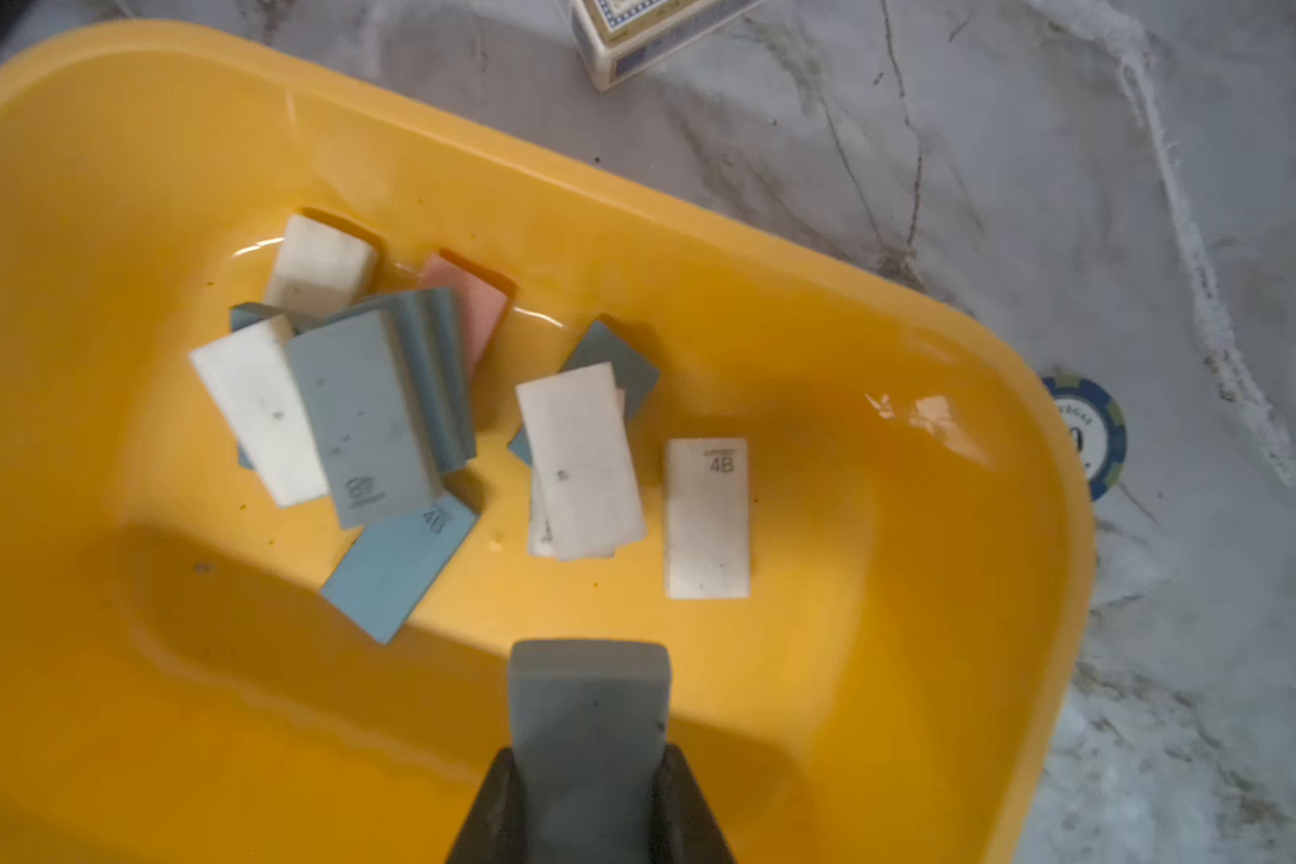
For the yellow box located at <110, 722> to get to the blue-grey eraser located at <395, 561>, it must be dragged across the image to the right.
Seen from the camera, the offset of the yellow box located at <110, 722> from the grey rectangular eraser located at <346, 358> is 6.8 centimetres left, 8.5 centimetres down and 1.5 centimetres forward.
Looking at the image, the blue-grey eraser located at <395, 561> is positioned relative to the yellow box located at <110, 722> in this vertical direction: up.
